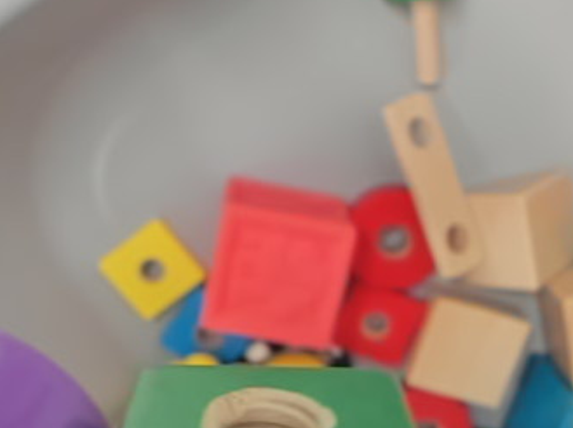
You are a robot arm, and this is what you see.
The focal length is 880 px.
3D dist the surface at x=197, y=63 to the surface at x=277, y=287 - 10.6 cm
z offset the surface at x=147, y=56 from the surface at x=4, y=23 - 11.2 cm
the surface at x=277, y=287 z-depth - 35.9 cm
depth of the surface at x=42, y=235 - 39.9 cm
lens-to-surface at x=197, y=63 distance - 38.8 cm
